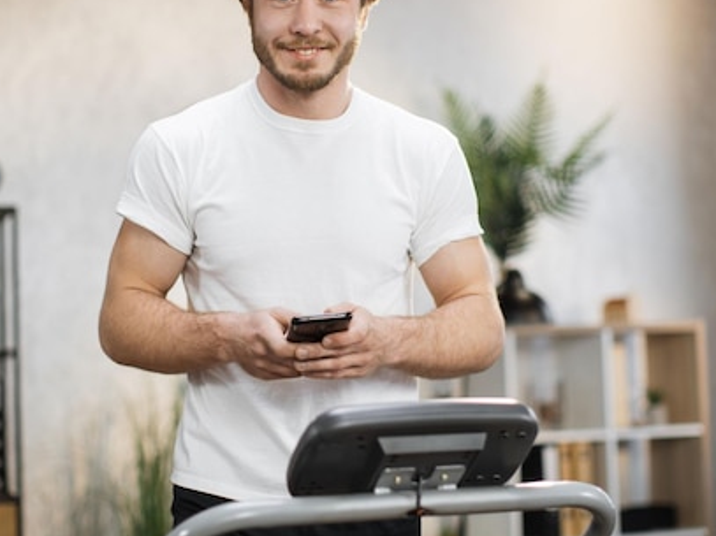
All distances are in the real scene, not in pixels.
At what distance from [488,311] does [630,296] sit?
3379 mm

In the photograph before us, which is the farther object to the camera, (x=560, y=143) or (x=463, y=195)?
(x=560, y=143)

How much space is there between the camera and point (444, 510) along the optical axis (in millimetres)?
1663

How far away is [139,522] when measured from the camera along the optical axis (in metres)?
4.87

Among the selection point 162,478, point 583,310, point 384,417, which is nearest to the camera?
point 384,417

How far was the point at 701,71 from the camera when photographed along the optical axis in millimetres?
6053

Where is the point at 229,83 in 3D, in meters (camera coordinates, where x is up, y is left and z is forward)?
(0.69, 0.48, 5.30)

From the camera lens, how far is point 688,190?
599 cm

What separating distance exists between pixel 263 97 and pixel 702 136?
14.1ft

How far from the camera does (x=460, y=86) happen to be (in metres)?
5.62

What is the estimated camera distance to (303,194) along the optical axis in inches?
78.9

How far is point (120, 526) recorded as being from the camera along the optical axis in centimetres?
507

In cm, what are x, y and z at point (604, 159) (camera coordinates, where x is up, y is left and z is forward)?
(44, -99, 577)

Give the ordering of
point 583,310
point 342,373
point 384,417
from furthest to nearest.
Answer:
1. point 583,310
2. point 342,373
3. point 384,417

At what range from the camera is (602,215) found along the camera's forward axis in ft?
19.1

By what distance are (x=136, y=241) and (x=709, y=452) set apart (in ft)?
14.0

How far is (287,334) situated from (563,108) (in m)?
4.14

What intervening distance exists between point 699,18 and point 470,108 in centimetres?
120

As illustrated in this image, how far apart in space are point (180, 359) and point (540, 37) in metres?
4.10

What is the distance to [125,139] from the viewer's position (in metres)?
5.17

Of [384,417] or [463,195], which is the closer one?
[384,417]

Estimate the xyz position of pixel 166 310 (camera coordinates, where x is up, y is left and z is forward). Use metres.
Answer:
(-0.06, 0.27, 1.97)

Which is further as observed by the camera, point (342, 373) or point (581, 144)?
point (581, 144)
